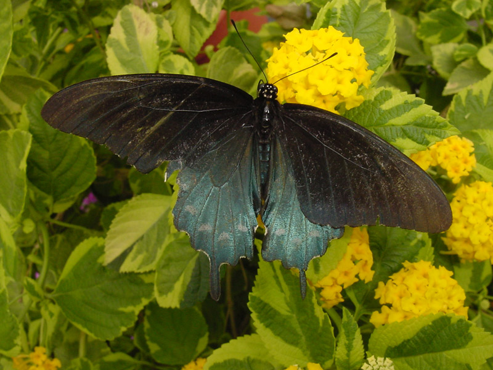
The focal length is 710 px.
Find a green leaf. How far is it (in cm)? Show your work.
Pixel: (57, 157)
Endpoints: (29, 98), (75, 195)
Size in pixels = √((75 − 29)² + (195 − 98)²) = 107 px
True size ≈ 2.6 cm
Distance = focal length × true size / size in pixels = 710 × 2.6 / 107 = 17.3 cm
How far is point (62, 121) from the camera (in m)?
0.13
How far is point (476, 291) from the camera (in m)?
0.16
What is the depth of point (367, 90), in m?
0.14
